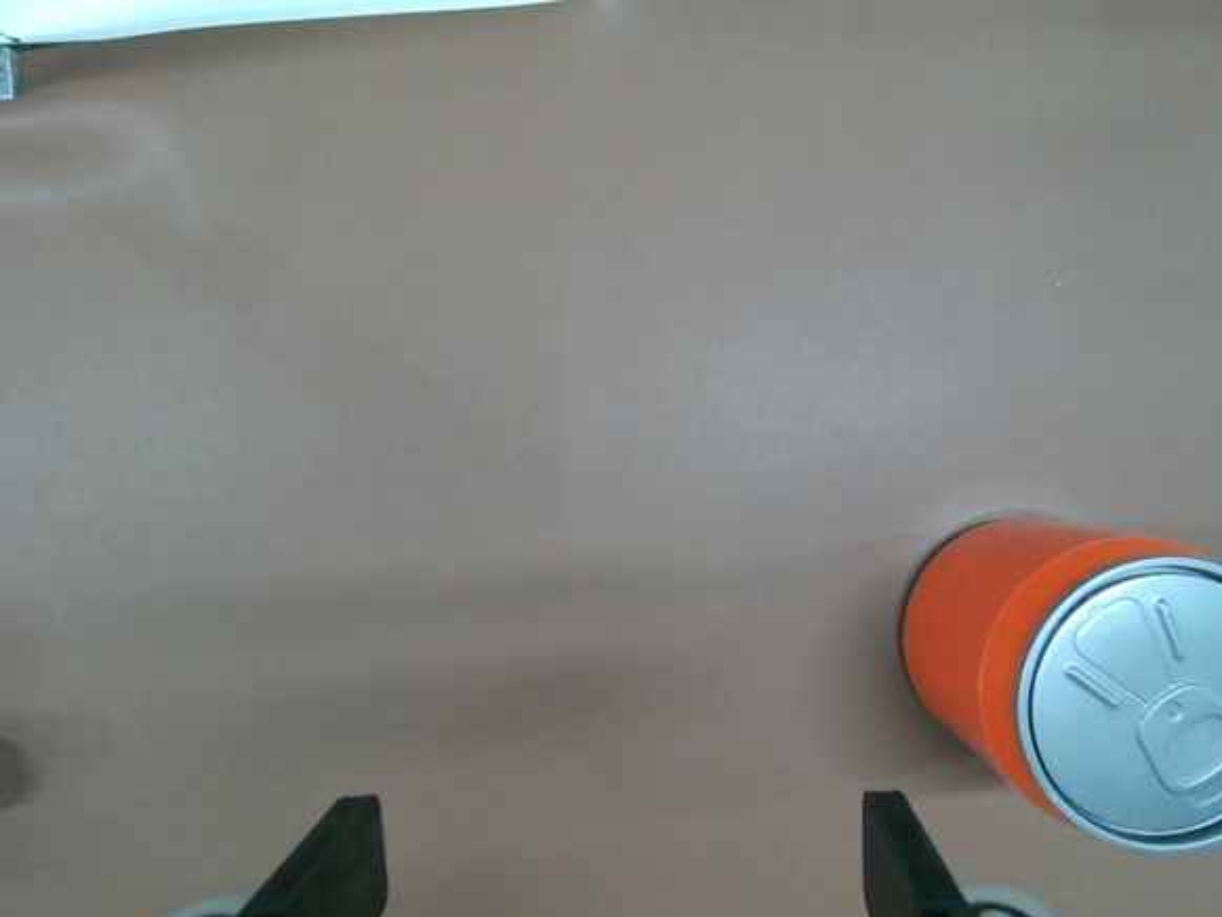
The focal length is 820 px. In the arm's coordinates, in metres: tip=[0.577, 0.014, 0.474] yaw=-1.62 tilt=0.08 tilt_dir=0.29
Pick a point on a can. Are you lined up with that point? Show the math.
Can: at (1124, 674)
Spot straight below the gripper: (676, 559)
Error right in the image ~ 0.249 m
Error up in the image ~ -0.046 m
Image right, in the arm's axes = (cos(yaw), sin(yaw)) = (cos(-1.62), sin(-1.62)) = (-0.049, -0.999)
Image up, in the arm's axes = (-sin(yaw), cos(yaw)) = (0.999, -0.049)
Move = error right * image right + error up * image up = 0.249 * (-0.049, -0.999) + (-0.046) * (0.999, -0.049) = (-0.058, -0.246) m
Target = tip + move = (0.577, 0.014) + (-0.058, -0.246) = (0.519, -0.232) m
Length of the move = sqrt((-0.058)**2 + (-0.246)**2) = 0.253 m
Lined up (within 0.02 m)? 0.253 >= 0.02, so no
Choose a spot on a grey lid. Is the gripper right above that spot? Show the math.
Grey lid: at (1170, 688)
Spot straight below the gripper: (676, 559)
Error right in the image ~ 0.274 m
Error up in the image ~ -0.054 m
Image right, in the arm's axes = (cos(yaw), sin(yaw)) = (cos(-1.62), sin(-1.62)) = (-0.049, -0.999)
Image up, in the arm's axes = (-sin(yaw), cos(yaw)) = (0.999, -0.049)
Move = error right * image right + error up * image up = 0.274 * (-0.049, -0.999) + (-0.054) * (0.999, -0.049) = (-0.067, -0.271) m
Target = tip + move = (0.577, 0.014) + (-0.067, -0.271) = (0.510, -0.257) m
Length of the move = sqrt((-0.067)**2 + (-0.271)**2) = 0.279 m
Lined up (within 0.02 m)? 0.279 >= 0.02, so no
